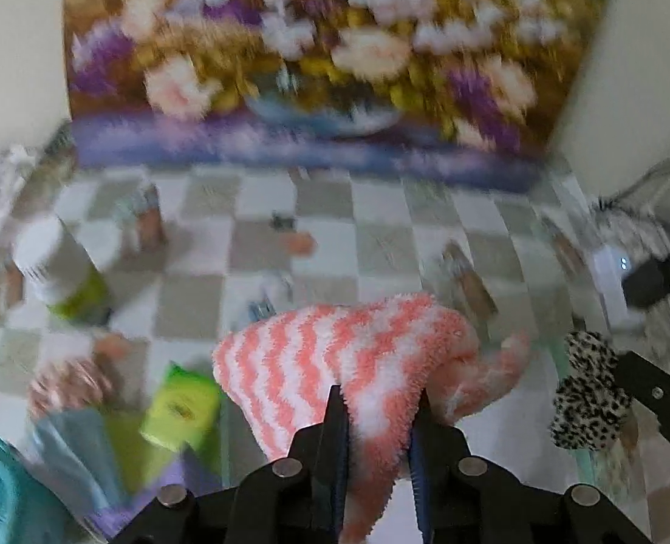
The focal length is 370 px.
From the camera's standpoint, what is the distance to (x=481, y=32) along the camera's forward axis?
0.313 metres

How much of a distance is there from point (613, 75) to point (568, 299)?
0.353 metres

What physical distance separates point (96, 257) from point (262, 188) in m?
0.196

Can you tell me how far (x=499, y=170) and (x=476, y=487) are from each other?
44.2 cm

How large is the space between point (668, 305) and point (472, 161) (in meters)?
0.389

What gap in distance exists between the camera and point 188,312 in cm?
31.2

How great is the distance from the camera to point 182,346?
0.964 feet

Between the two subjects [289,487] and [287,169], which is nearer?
[289,487]

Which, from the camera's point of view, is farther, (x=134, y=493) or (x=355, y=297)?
(x=355, y=297)

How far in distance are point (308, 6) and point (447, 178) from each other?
0.869 feet

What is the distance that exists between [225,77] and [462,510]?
0.406 meters

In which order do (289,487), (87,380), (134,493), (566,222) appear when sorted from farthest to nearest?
(566,222), (87,380), (134,493), (289,487)

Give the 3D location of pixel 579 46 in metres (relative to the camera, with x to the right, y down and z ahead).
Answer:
(0.273, -0.274, 0.307)

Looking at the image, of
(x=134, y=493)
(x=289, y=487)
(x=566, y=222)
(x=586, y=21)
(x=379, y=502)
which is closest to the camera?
(x=289, y=487)

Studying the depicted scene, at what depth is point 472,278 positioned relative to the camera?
36.6cm

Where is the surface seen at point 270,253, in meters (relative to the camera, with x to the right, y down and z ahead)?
(-0.062, -0.018, 0.354)

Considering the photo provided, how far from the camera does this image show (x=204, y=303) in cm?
31.9

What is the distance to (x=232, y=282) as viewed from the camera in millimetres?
333

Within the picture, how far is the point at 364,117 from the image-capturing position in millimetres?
386

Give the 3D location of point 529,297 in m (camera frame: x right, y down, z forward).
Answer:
(0.209, 0.025, 0.363)

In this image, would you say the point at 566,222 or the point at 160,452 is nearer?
the point at 160,452

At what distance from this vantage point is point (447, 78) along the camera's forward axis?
0.354 m

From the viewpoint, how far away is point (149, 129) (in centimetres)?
37.4
